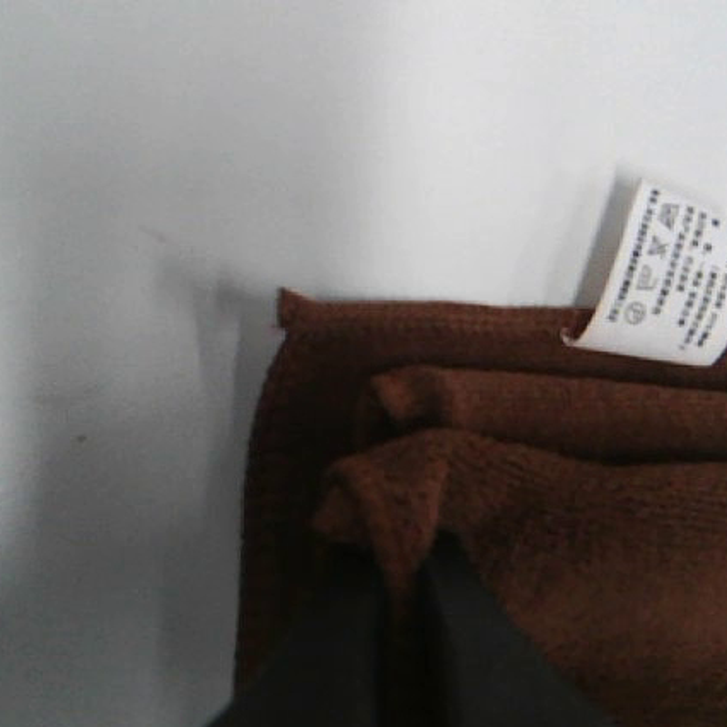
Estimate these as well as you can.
<question>Work out how far the gripper fingertips are from the towel at (673, 512).</question>
<answer>44 millimeters</answer>
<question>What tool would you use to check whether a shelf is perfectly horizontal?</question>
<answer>A spirit level</answer>
<question>How much approach distance remains between the fingertips and the tag at (661, 275)?</question>
<answer>32 millimeters</answer>
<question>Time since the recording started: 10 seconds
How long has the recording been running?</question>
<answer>10 seconds</answer>
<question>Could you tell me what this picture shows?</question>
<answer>A folded brown cloth with a white printed label lies on a pale surface, with dark gripper tips reaching in at the bottom edge.</answer>
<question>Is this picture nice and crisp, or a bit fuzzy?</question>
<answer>It's a bit fuzzy, with soft detail throughout.</answer>
